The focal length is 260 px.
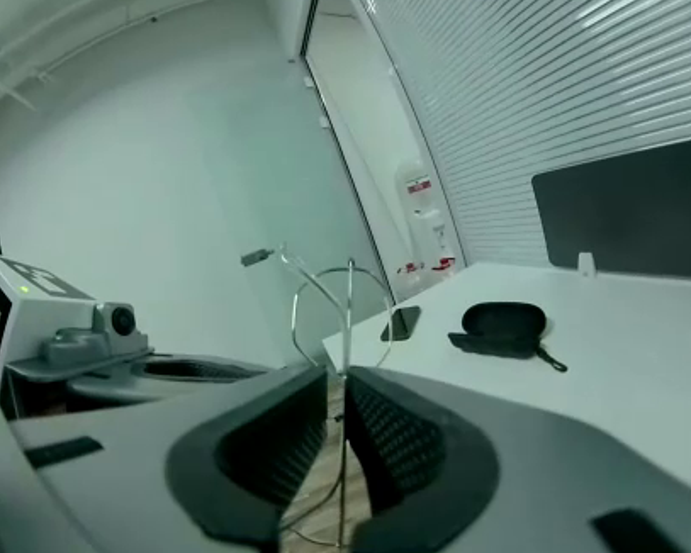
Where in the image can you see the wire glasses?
(345, 341)

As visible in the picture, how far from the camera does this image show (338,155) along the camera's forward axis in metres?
1.617

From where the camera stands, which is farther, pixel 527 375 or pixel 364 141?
pixel 364 141

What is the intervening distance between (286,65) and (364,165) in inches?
38.40

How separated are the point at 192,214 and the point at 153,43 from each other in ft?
5.055

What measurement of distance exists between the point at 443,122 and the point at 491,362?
71.0cm

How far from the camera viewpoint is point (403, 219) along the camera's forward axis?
2.021 metres

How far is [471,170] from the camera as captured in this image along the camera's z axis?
2.309 ft

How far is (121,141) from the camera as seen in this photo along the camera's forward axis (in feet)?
4.188

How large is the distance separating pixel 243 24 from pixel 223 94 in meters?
0.745

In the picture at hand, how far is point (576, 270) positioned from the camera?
492 mm

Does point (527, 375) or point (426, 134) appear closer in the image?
point (527, 375)

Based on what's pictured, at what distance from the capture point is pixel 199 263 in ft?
4.923

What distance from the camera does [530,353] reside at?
35.5cm

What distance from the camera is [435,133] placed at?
76.3 cm

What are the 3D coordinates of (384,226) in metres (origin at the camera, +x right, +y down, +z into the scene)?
(0.309, -0.390, 1.973)

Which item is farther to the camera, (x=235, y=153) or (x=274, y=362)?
(x=274, y=362)

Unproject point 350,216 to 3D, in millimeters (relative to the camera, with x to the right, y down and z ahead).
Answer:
(36, -402, 1679)
